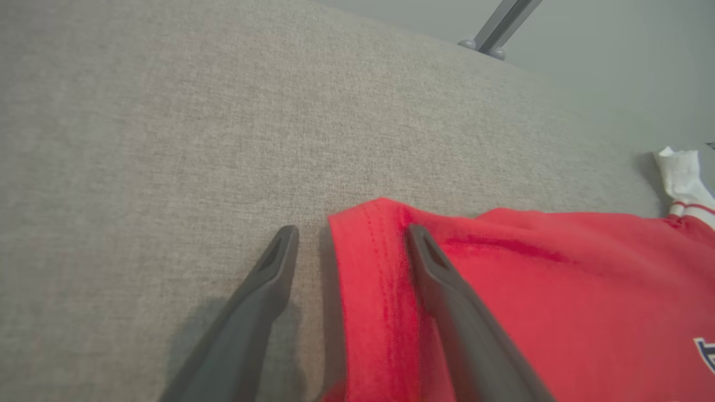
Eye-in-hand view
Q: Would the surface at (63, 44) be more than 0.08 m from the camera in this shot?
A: Yep
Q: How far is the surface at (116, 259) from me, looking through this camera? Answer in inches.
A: Maybe 3.3 in.
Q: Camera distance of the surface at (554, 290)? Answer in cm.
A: I'd say 12.5 cm.
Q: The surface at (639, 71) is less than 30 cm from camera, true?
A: Nope
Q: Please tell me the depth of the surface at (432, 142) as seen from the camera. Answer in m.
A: It's about 0.158 m away.
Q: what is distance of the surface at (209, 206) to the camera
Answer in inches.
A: About 4.0 in.
